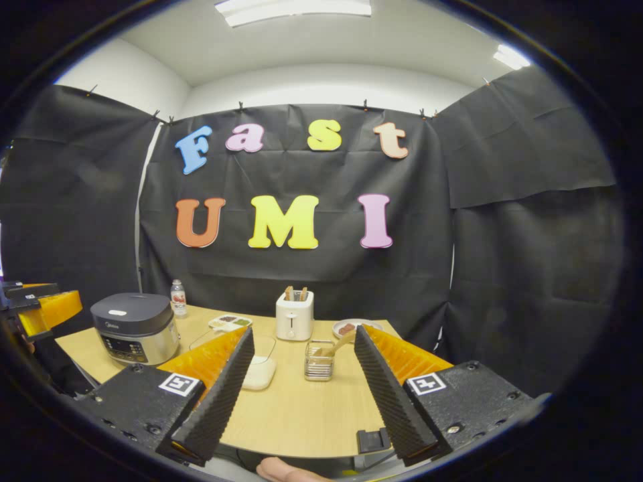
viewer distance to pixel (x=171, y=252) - 101 cm.
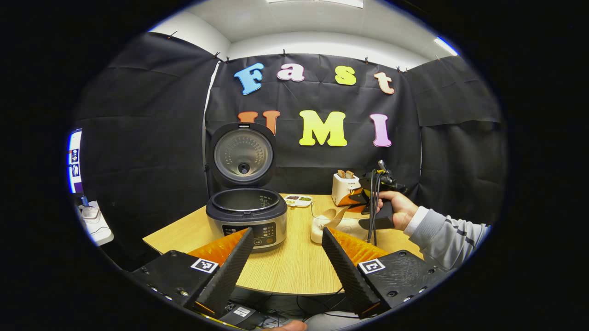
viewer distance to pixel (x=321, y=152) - 97 cm.
